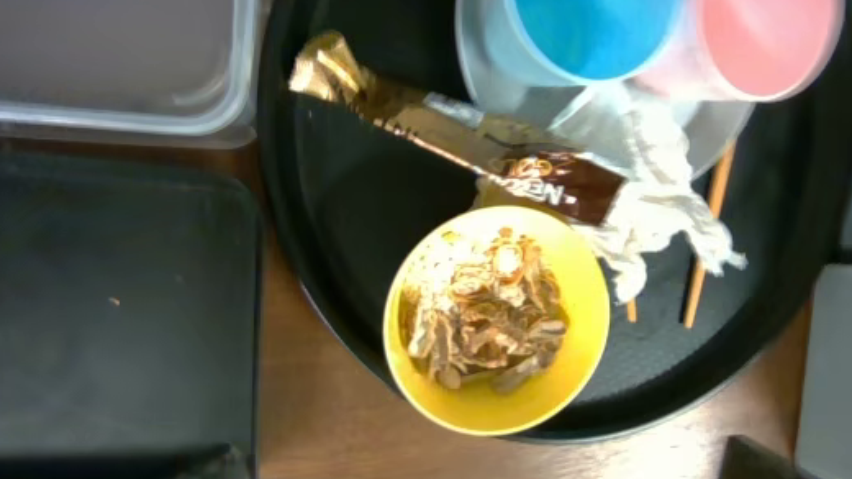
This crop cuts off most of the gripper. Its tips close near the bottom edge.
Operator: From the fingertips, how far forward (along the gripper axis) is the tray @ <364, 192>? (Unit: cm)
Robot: 21.0 centimetres
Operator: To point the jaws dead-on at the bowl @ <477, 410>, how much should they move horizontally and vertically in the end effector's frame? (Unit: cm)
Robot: Left by 0.6 centimetres, down by 12.1 centimetres
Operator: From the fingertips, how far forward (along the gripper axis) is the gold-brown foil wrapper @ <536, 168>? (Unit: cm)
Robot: 17.8 centimetres
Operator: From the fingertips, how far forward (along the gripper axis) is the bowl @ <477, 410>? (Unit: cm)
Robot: 15.9 centimetres
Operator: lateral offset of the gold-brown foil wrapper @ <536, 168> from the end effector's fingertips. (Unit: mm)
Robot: Right by 23 millimetres
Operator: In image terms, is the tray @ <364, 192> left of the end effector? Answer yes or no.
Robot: Yes
